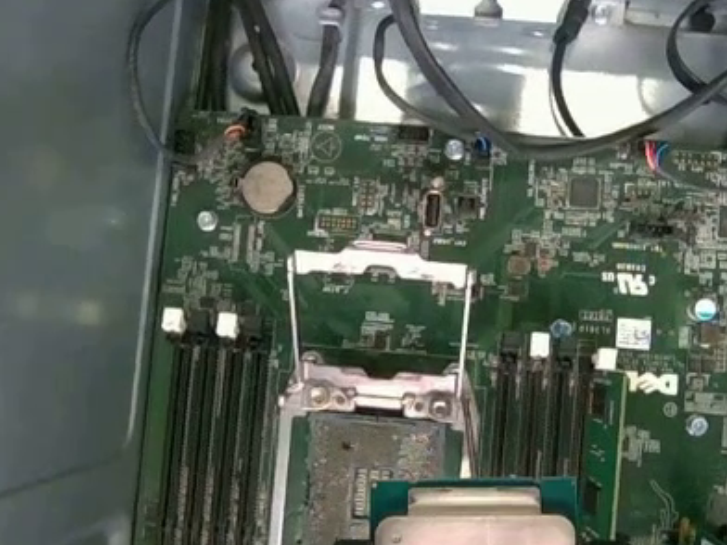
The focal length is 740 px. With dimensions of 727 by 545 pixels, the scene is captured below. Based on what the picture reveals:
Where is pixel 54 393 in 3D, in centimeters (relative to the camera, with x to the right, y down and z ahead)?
(-9.3, 3.7, 23.2)

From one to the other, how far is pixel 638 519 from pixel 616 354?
0.220 feet

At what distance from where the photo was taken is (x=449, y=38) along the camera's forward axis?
0.997ft

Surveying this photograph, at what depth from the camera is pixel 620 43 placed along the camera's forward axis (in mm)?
297

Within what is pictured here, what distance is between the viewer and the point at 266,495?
0.932 ft

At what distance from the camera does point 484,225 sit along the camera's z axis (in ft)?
0.930

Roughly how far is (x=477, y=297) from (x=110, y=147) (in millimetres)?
140

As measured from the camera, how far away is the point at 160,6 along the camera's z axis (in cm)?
27.0

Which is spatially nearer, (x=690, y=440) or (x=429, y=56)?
(x=429, y=56)

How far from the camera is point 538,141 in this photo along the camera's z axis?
0.277m

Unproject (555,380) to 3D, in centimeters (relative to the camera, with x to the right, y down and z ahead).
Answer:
(7.2, 4.1, 26.9)

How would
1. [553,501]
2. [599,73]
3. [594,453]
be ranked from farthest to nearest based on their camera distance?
[599,73], [594,453], [553,501]

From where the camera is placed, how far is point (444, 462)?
275 millimetres

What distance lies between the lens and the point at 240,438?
286mm

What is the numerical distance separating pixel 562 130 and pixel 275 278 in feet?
0.425

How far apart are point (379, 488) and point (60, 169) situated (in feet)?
0.447

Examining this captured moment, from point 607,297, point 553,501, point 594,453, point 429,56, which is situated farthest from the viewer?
point 607,297

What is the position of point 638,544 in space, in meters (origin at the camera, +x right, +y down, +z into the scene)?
(0.103, 0.102, 0.266)

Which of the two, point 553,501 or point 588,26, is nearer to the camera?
point 553,501

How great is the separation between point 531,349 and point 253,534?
0.417ft

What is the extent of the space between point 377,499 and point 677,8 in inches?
9.63

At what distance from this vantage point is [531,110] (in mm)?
297
